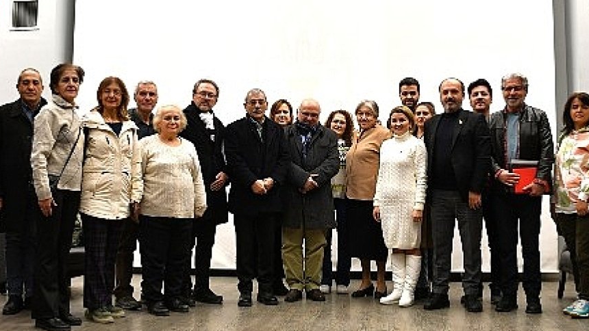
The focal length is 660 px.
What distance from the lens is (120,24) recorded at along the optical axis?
680cm

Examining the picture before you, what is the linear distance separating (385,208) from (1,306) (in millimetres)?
2439

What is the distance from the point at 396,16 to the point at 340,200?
7.87 ft

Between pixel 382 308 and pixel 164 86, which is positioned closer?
pixel 382 308

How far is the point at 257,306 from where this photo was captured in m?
4.07

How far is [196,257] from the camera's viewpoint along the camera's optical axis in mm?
4309

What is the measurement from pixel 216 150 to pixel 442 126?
1437 millimetres

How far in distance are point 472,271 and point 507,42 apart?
3038 millimetres

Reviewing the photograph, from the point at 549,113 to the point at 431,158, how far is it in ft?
8.33

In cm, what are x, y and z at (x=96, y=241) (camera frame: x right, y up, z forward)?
(-100, -38, 339)

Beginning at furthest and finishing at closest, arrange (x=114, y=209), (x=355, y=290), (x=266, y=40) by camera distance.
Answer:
(x=266, y=40) > (x=355, y=290) > (x=114, y=209)

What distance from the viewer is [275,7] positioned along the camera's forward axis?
6.65 meters

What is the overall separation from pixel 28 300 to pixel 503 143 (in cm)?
293

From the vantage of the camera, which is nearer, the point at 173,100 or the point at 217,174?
the point at 217,174

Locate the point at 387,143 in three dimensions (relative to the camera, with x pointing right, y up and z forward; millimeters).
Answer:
(594, 138, 4184)

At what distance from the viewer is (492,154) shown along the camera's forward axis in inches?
154

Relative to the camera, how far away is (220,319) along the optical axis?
140 inches

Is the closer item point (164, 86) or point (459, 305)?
point (459, 305)

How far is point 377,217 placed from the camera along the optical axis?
4.21 m

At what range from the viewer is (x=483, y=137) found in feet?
12.4

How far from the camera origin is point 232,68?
21.7ft

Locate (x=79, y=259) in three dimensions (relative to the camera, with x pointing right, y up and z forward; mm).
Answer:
(-1394, -611, 4340)

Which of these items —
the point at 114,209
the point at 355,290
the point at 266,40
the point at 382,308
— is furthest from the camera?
the point at 266,40
